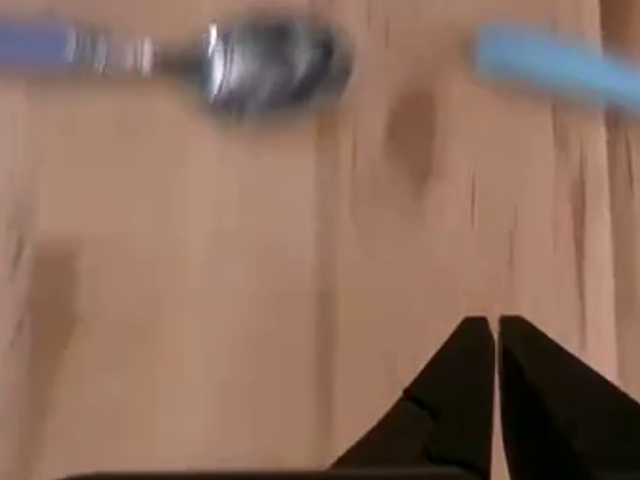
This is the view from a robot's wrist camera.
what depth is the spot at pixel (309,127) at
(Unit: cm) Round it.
Approximately 19 cm

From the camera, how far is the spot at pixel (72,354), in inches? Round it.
Approximately 7 in

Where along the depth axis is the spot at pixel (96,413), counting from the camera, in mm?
Approximately 186 mm

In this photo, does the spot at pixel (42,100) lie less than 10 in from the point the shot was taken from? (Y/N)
Y

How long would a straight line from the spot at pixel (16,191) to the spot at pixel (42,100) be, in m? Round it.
Approximately 0.03 m

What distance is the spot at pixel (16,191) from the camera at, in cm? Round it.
Approximately 20 cm

